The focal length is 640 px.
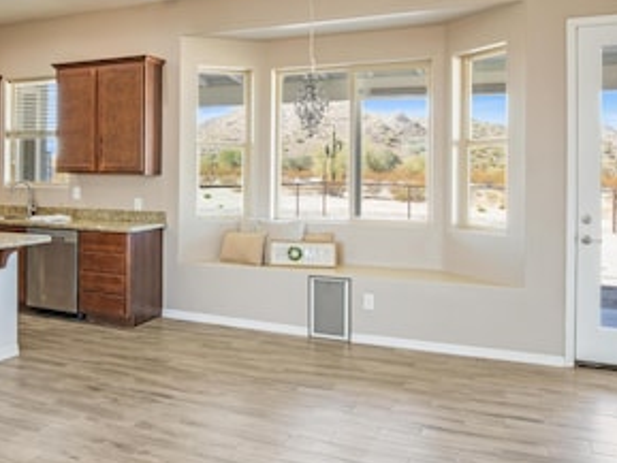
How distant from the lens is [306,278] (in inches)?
215

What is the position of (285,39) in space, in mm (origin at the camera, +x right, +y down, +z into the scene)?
(-231, -1823, 5966)

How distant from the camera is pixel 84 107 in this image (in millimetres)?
5709

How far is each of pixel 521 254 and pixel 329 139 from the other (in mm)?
1959

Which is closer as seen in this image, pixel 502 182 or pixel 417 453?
pixel 417 453

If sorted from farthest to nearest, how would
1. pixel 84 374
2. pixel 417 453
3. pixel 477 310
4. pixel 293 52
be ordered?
pixel 293 52, pixel 477 310, pixel 84 374, pixel 417 453

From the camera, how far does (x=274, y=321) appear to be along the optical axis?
18.3ft

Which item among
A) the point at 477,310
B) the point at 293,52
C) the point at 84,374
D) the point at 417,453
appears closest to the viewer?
the point at 417,453

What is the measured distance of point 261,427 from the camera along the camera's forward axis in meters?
3.52

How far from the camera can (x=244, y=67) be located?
600cm

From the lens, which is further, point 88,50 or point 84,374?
point 88,50

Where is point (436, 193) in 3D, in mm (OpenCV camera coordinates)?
(1046, -349, 5746)

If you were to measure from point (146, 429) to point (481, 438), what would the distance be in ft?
5.61

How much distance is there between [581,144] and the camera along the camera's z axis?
15.7ft

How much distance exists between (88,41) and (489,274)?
13.7 feet

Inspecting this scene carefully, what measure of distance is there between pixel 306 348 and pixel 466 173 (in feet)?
6.47

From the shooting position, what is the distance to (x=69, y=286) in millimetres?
5530

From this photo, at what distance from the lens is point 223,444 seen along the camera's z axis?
10.8ft

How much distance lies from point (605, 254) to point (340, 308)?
188cm

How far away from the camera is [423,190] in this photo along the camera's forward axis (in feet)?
19.1

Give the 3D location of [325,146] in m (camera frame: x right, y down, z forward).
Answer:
(0.13, -0.81, 6.08)

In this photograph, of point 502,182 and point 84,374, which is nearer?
point 84,374

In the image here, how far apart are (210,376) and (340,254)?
79.6 inches
